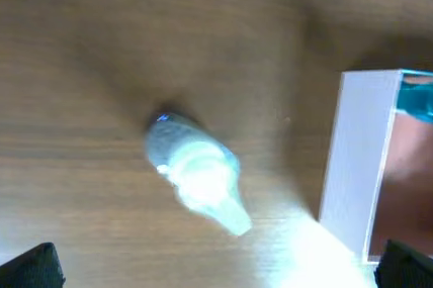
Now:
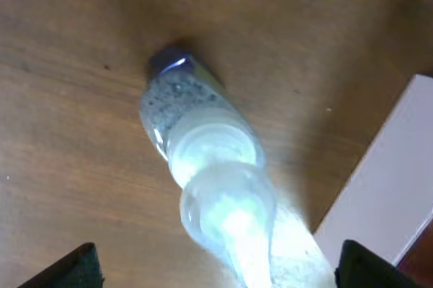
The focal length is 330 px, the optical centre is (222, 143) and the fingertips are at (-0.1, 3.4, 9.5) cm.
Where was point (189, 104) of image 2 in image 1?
[174, 139]
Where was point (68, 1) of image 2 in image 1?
[80, 103]
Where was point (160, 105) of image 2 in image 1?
[156, 145]
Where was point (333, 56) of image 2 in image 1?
[276, 80]
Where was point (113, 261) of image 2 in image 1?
out of view
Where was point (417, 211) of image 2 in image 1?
[373, 170]
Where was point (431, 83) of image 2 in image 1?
[354, 75]
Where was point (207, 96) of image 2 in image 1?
[184, 130]
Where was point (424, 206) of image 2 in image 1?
[376, 161]
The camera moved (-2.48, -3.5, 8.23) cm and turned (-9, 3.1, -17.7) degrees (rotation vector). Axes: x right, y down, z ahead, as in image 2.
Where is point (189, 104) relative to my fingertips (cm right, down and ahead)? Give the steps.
In image 1: (174, 139)
Lens distortion: small
Corrected for the turn = (174, 139) rotated by (9, -3.1, 17.7) degrees = (167, 69)
Shift in y = 69 - 104 = -35 px
Pixels from centre = 69 - 143 = -74 px
Depth = (focal length × move down - pixels from centre × move ahead) / shift = (330 × (-3.5) - (-74) × 8.23) / (-35) = (-1155 - (-609.02)) / (-35) = -545.98 / (-35) = 15.6 cm
Right of the camera = (x - centre x) × depth / focal length = (189 - 222) × 15.6 / 330 = -1.6 cm
Down from the camera = (y - centre y) × depth / focal length = (104 - 143) × 15.6 / 330 = -1.8 cm
Offset = (right, down, depth) - fingertips = (-1.6, -1.8, 15.6) - (-0.1, 3.4, 9.5) = (-1.5, -5.2, 6.1) cm
Between the fingers? no
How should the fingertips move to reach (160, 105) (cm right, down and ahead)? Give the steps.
In image 1: (156, 145)
Lens distortion: small
Corrected for the turn = (156, 145) rotated by (9, -3.1, 17.7) degrees = (147, 70)
Shift in y = 70 - 105 = -35 px
Pixels from centre = 70 - 143 = -73 px
Depth = (focal length × move down - pixels from centre × move ahead) / shift = (330 × (-3.5) - (-73) × 8.23) / (-35) = (-1155 - (-600.79)) / (-35) = -554.21 / (-35) = 15.8 cm
Right of the camera = (x - centre x) × depth / focal length = (160 - 222) × 15.8 / 330 = -3.0 cm
Down from the camera = (y - centre y) × depth / focal length = (105 - 143) × 15.8 / 330 = -1.8 cm
Offset = (right, down, depth) - fingertips = (-3.0, -1.8, 15.8) - (-0.1, 3.4, 9.5) = (-2.9, -5.2, 6.3) cm
Between the fingers? no
